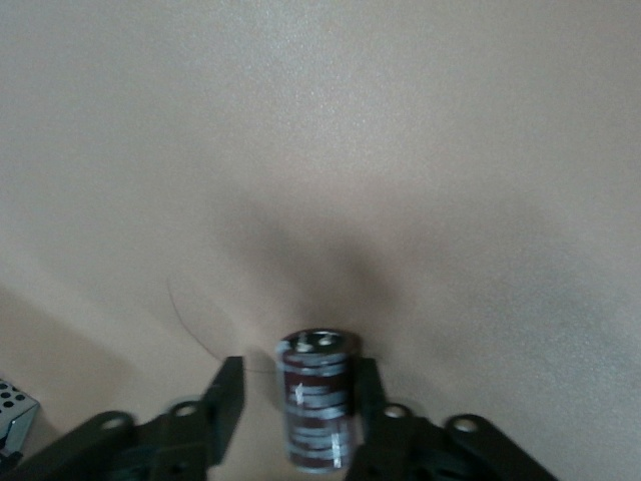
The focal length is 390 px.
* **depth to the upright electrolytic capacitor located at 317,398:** 136 mm
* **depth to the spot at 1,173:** 173 mm
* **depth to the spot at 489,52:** 136 mm
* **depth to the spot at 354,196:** 151 mm
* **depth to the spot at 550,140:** 137 mm
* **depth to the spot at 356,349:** 149 mm
